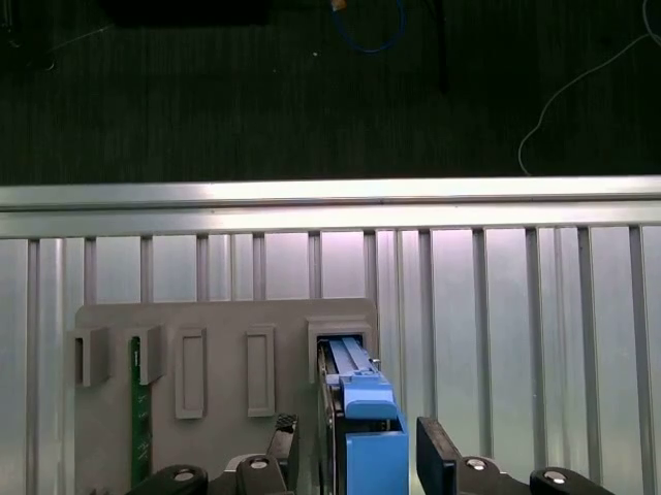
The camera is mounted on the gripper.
The range from the camera to the worktop seen at 516,309 is 29.5 cm.
Of the two, the disk seen at 373,455 and pixel 615,326, the farther is pixel 615,326.
Looking at the grey holder seen at 216,320 and pixel 201,96, the camera sits closer to the grey holder seen at 216,320.
